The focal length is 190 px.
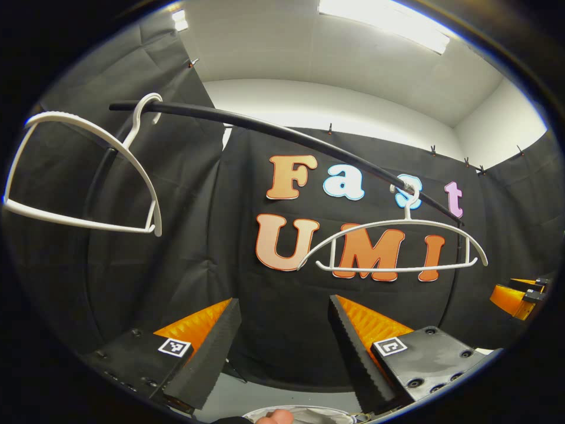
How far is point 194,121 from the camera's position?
2.840ft

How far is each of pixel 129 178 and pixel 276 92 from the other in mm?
2416

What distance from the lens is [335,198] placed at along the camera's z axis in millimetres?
958

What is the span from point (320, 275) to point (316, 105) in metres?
2.254

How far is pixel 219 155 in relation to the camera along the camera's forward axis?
3.855 feet

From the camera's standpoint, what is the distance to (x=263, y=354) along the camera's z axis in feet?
2.396

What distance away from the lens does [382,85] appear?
1.819 m

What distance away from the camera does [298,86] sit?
2.126m

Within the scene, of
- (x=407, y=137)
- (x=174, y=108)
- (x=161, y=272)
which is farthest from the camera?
(x=407, y=137)

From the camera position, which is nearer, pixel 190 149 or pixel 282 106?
pixel 190 149

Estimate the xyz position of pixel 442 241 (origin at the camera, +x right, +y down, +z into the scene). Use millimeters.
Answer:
(813, 164, 690)

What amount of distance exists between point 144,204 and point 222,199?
1.703 ft

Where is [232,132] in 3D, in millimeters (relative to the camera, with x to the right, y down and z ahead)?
(-378, -681, 1266)

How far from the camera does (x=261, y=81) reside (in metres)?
2.178

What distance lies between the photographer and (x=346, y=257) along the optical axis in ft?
2.643

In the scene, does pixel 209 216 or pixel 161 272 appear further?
pixel 209 216

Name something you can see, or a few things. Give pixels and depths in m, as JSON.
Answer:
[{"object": "black rail", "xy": [273, 131], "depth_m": 0.226}]

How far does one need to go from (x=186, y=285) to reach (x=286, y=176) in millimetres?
865
